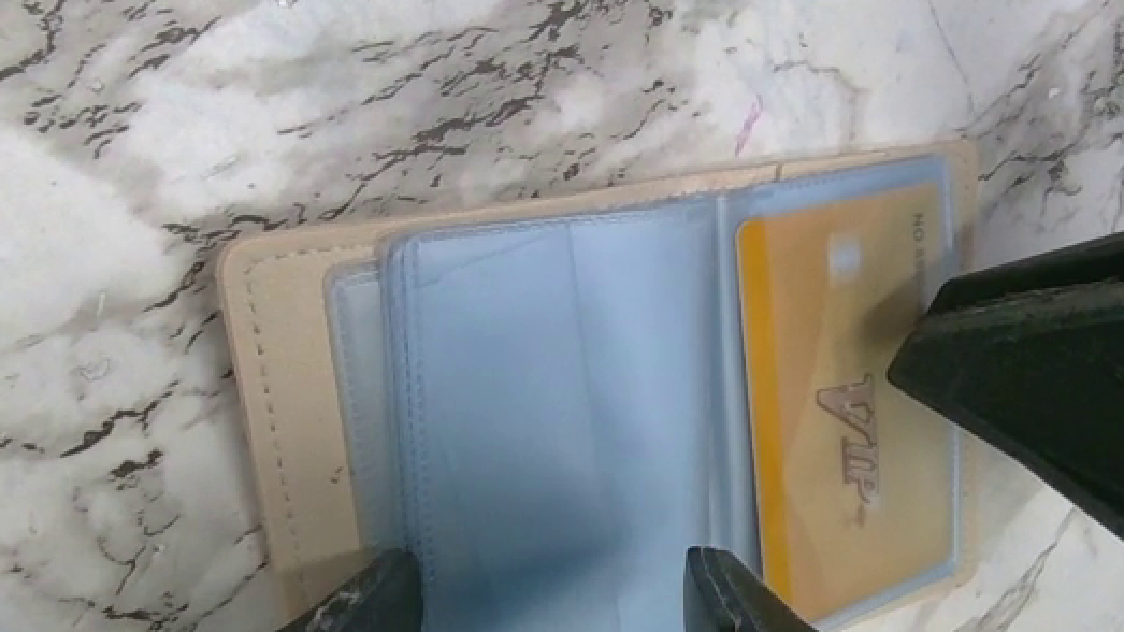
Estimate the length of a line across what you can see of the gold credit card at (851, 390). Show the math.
Actual span ≈ 8.8 cm
Opposite edges: (837, 202), (868, 599)
Span in pixels = √((868 − 837)² + (599 − 202)²) = 398 px
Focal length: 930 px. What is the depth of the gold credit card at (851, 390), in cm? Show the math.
Depth = focal length × actual span / span in pixels = 930 × 8.8 / 398 = 20.6 cm
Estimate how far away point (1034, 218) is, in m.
0.22
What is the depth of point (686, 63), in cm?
15.9
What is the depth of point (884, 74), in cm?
18.3
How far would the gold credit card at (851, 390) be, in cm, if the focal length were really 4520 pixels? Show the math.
Depth = focal length × actual span / span in pixels = 4520 × 8.8 / 398 = 99.9 cm
